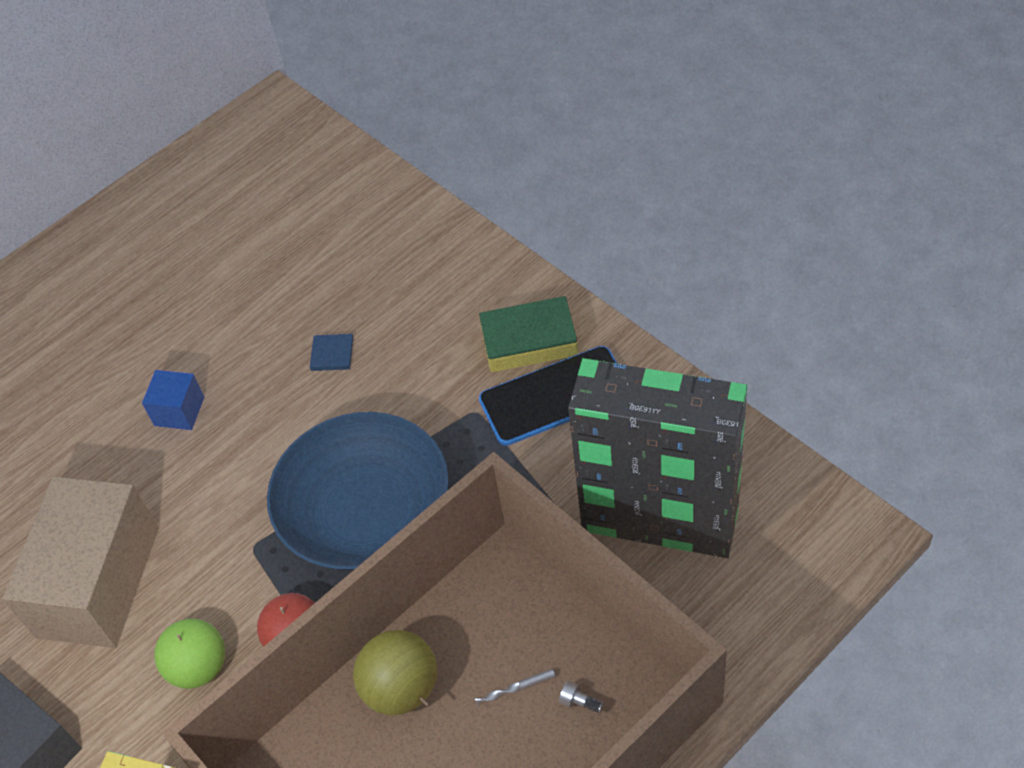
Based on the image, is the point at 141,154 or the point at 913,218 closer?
the point at 141,154

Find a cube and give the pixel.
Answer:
(173, 399)

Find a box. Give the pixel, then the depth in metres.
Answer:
(658, 455), 1.286 metres

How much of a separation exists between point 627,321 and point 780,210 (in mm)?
1185

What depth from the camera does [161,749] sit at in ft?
4.425

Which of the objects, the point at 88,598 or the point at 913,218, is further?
the point at 913,218

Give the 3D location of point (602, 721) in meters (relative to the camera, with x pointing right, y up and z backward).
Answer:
(0.085, -0.318, -1.319)

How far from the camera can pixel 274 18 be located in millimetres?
3159

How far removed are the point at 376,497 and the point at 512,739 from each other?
0.308 m

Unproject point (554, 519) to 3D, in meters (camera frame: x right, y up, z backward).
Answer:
(0.040, -0.128, -1.323)

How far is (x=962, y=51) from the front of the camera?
289.0 centimetres

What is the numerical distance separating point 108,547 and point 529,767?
1.523 ft

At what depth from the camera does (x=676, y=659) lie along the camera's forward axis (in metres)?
1.310

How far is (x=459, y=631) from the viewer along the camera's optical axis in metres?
1.387

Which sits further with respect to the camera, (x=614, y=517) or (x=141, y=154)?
(x=141, y=154)

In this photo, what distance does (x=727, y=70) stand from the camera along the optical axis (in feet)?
9.591

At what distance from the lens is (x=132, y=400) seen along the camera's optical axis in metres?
1.597

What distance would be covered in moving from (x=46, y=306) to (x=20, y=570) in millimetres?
429

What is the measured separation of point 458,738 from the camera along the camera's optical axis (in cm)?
132.2
